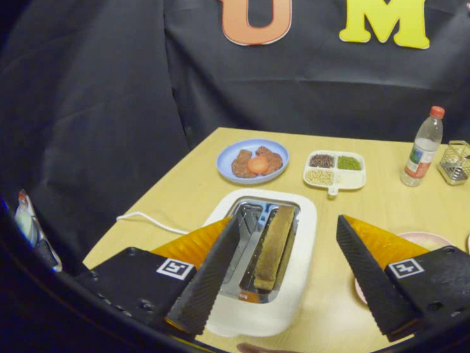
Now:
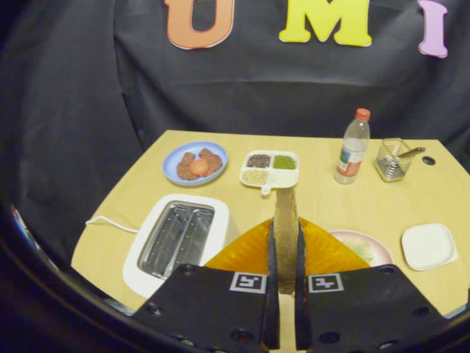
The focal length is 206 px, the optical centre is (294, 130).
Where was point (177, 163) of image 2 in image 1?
[232, 160]
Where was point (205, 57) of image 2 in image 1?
[262, 54]
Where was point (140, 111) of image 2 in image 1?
[190, 107]
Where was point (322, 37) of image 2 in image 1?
[382, 38]
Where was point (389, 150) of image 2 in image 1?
[456, 152]
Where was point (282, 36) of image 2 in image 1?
[343, 36]
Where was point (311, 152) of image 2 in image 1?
[376, 154]
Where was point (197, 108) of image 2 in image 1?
[253, 106]
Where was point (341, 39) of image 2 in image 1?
[401, 41]
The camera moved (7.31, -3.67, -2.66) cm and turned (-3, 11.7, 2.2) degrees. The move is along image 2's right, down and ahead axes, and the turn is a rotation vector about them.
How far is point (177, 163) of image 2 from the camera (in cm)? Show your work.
Same point in image 1: (232, 160)
Lens distortion: too large to triangulate
Depth: about 54.7 cm
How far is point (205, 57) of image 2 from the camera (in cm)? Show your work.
Same point in image 1: (262, 54)
Lens distortion: too large to triangulate
Depth: about 70.2 cm
